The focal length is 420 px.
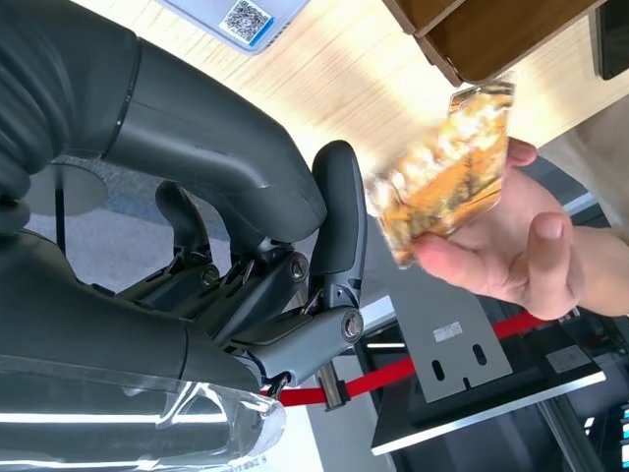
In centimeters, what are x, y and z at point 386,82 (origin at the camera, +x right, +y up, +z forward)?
(6.2, 13.1, 36.2)

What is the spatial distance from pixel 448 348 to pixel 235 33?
0.899 metres

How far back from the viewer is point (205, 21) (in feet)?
0.843

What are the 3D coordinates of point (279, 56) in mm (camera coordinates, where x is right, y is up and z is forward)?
(-25, 130, 307)

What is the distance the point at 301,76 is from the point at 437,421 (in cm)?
86.0

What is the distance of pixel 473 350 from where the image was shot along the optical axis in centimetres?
96.3

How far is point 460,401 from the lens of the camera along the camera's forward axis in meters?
0.931

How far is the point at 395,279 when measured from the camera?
44.34 inches

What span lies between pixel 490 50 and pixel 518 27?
0.044 feet

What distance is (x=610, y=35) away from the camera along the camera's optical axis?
39.2 centimetres

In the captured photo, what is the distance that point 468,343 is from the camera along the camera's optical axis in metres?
0.974

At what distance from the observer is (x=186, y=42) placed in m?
0.272

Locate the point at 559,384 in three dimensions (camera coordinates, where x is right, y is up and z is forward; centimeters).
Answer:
(49.4, -30.0, 83.5)

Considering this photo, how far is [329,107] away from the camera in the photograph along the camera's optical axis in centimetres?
36.9

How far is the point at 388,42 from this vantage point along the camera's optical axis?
1.069 ft
